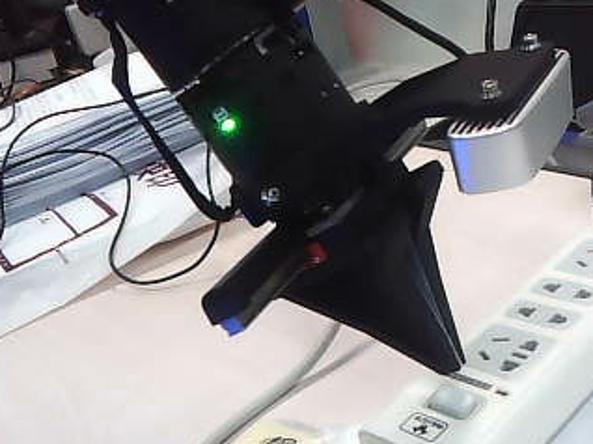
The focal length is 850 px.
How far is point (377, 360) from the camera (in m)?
0.462
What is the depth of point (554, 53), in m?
0.277
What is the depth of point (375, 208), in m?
0.308
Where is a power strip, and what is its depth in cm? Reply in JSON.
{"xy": [459, 433], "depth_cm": 34.1}
